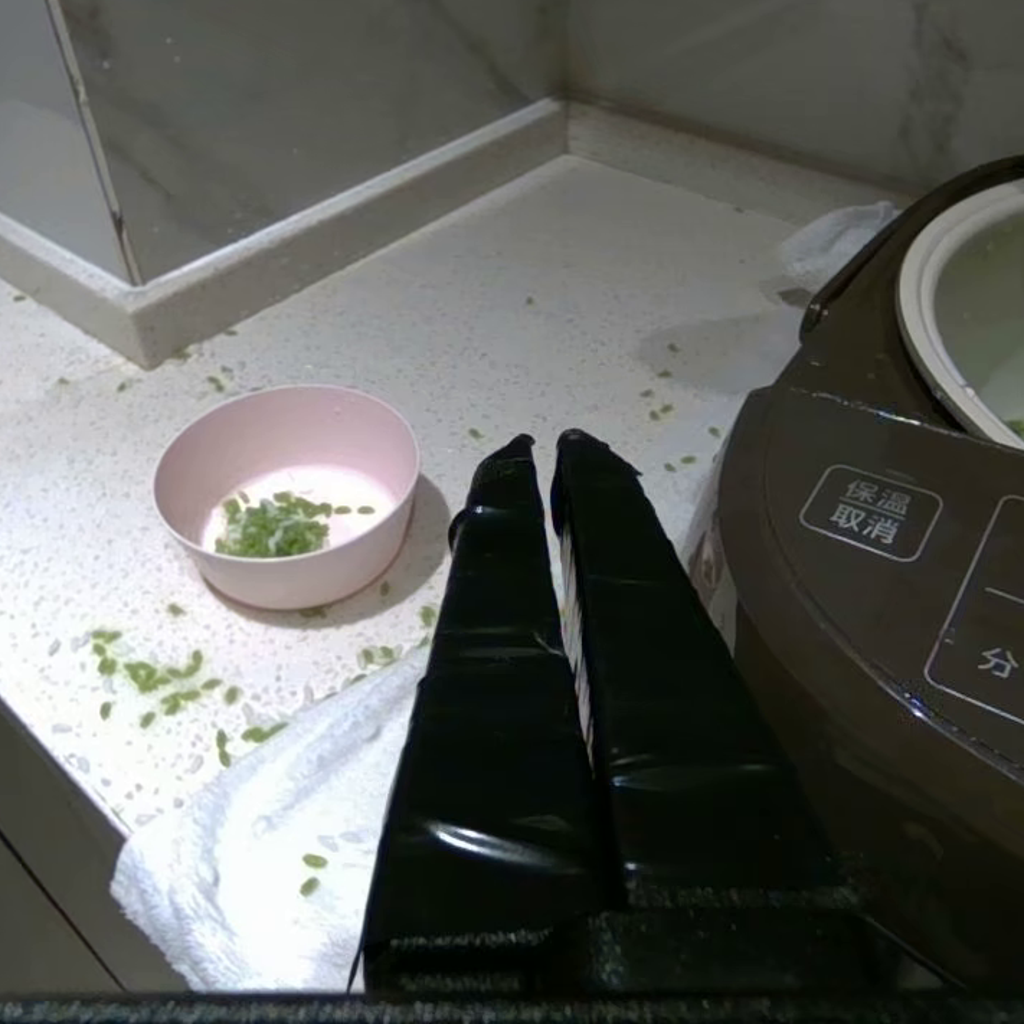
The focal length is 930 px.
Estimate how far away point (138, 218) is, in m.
0.512
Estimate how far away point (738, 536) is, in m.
0.179
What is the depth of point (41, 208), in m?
0.553
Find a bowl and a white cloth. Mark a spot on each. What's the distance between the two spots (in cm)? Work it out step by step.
Bowl: pixel (319, 442), depth ~ 46.2 cm
White cloth: pixel (255, 935), depth ~ 30.0 cm
Gap across the image ~ 17.2 cm
Depth gap = 46.2 - 30.0 = 16.2 cm
Distance = sqrt(gap across the image**2 + depth gap**2) = sqrt(17.2**2 + 16.2**2) = 23.6 cm
